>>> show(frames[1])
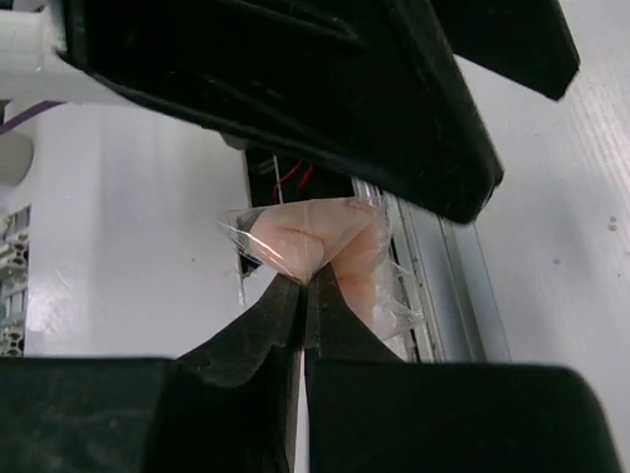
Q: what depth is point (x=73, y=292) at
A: About 602 mm.
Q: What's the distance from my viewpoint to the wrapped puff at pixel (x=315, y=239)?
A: 133 mm or so.
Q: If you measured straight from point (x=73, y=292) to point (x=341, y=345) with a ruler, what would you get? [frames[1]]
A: It's about 598 mm.
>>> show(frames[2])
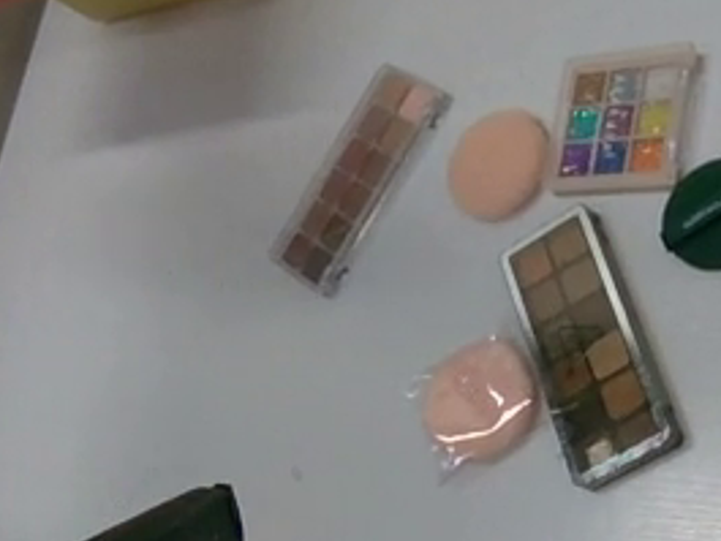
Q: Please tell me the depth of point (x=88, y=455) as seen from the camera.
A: Somewhere near 704 mm.
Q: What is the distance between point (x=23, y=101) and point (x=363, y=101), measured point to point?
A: About 371 mm apart.
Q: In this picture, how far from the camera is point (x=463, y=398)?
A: 514 mm or so.
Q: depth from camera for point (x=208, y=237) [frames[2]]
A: That's 696 mm.
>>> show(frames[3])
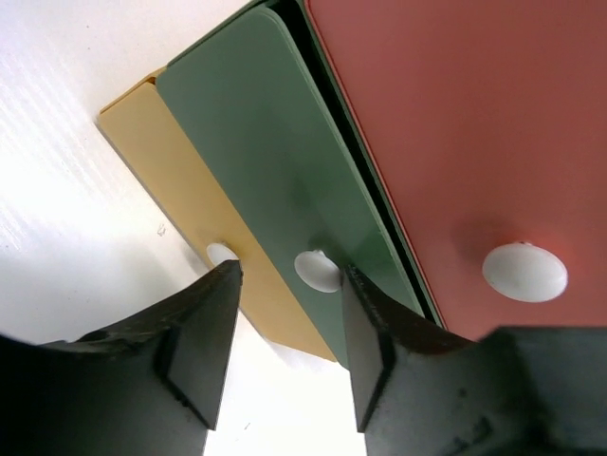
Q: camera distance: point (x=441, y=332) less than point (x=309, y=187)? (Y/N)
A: Y
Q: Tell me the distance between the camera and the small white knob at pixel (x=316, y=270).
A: The depth is 149 mm.
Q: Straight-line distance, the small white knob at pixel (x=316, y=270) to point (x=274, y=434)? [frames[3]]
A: Around 197 mm.
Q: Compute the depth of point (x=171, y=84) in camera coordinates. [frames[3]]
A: About 137 mm from the camera.
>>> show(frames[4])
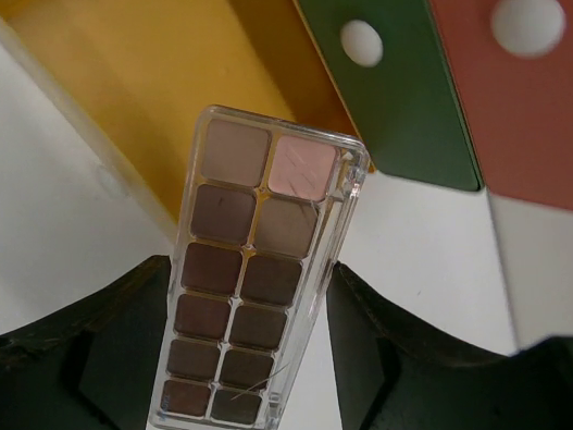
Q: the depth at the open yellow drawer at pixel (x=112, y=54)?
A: That's 237 mm.
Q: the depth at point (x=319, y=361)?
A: It's roughly 401 mm from the lens.
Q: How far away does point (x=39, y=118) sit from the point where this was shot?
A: Close to 223 mm.
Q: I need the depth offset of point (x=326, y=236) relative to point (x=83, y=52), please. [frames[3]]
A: About -53 mm.
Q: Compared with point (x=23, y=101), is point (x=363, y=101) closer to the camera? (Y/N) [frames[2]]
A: Y
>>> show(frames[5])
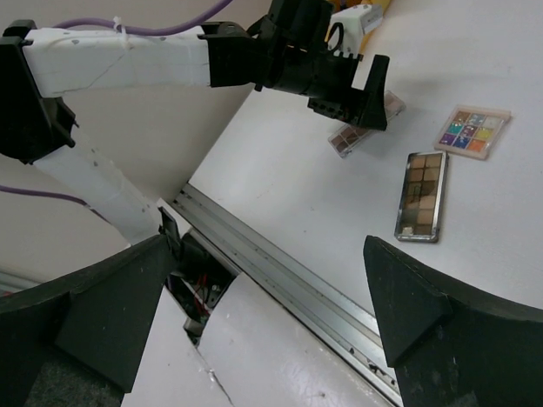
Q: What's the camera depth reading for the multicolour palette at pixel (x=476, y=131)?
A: The multicolour palette at pixel (x=476, y=131) sits about 438 mm away.
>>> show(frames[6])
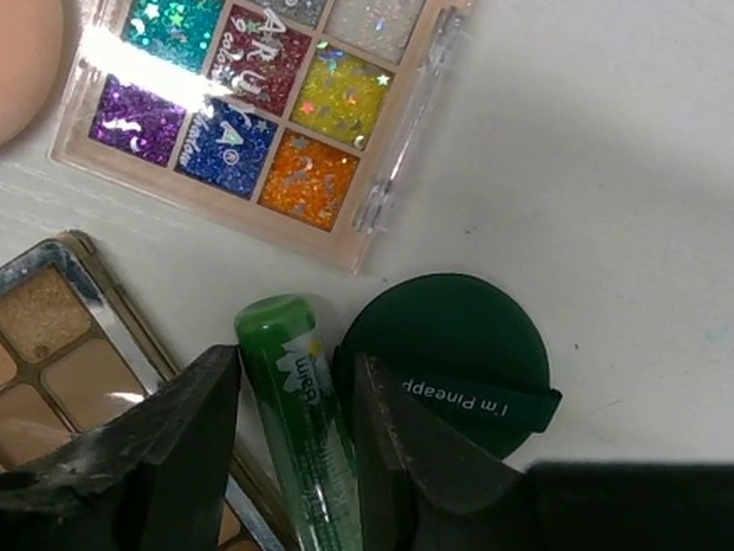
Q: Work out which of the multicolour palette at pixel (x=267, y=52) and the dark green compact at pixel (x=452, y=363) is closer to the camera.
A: The multicolour palette is nearer the lens.
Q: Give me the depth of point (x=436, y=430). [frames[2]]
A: Approximately 519 mm.
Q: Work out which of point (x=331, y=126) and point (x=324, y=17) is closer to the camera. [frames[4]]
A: Point (x=324, y=17).
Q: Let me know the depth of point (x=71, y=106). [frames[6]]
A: I'd say 136 mm.
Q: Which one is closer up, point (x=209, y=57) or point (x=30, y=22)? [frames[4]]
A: The nearer one is point (x=30, y=22).
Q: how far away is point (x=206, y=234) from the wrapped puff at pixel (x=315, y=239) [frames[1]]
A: The distance is about 380 mm.
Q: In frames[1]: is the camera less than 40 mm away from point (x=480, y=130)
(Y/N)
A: N
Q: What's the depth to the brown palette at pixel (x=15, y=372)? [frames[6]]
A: About 145 mm from the camera.
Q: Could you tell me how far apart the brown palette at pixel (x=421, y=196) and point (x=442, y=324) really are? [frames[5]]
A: That's roughly 400 mm.
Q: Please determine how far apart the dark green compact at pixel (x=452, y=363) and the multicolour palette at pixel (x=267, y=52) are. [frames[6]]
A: Approximately 80 mm.
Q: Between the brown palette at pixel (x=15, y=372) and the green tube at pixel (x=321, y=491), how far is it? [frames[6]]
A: Just about 75 mm.
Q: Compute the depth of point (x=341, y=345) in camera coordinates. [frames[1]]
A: Maybe 84 mm.
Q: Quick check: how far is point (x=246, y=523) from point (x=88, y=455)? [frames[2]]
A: Best guess: 154 mm.
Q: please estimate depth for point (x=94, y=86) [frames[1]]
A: It's 331 mm away.
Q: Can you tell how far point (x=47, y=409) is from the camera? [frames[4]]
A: Maybe 61 mm.
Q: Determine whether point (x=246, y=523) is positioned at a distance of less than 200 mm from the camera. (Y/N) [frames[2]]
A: N
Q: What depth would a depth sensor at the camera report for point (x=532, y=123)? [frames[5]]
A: Somewhere near 402 mm.
